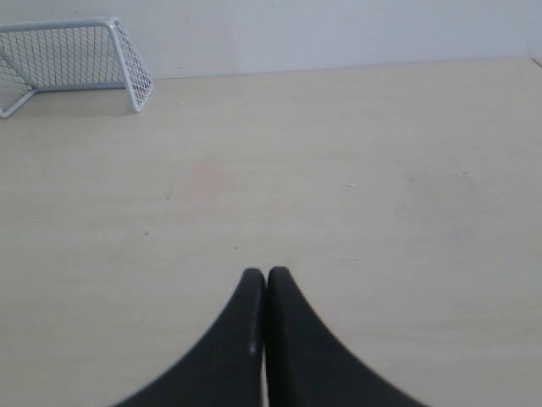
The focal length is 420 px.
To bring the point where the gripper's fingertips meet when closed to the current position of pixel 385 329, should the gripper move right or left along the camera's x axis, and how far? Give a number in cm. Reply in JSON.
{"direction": "right", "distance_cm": 7.6}

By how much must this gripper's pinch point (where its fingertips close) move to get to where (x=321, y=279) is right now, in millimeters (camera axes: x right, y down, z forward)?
(39, 38, 192)

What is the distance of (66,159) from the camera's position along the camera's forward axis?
1.582 feet

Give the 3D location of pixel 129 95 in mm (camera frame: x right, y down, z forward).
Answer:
(-183, -119, 549)

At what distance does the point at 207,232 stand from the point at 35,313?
0.461ft

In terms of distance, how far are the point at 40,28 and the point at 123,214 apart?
0.284 metres

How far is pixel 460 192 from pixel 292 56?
1.124 ft

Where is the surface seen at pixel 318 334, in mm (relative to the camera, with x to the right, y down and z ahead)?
(9, 29, 82)

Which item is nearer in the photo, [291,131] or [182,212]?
[182,212]

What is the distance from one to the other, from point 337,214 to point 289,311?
0.283m

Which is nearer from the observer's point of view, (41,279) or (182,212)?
(41,279)

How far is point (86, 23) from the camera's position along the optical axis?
50.3cm

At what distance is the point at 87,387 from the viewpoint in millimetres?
262

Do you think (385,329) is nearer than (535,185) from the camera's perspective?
Yes

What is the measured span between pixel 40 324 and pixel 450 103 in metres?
0.478

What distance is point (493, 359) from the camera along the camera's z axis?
251 mm

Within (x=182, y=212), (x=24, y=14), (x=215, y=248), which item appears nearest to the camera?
(x=215, y=248)

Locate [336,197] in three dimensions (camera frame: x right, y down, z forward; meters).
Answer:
(0.062, 0.010, 0.387)

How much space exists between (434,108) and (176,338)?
39.2 cm

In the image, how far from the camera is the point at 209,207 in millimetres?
391

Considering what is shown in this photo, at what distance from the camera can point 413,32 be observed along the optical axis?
0.590 metres

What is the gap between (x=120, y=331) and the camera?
292 millimetres

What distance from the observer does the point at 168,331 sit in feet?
0.949

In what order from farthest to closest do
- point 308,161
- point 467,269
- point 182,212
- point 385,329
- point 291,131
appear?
point 291,131 > point 308,161 > point 182,212 > point 467,269 > point 385,329

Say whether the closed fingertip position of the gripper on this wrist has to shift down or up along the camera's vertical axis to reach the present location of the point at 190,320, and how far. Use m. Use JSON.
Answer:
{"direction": "down", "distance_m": 0.062}

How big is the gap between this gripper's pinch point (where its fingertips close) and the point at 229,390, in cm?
5.8

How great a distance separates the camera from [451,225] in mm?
343
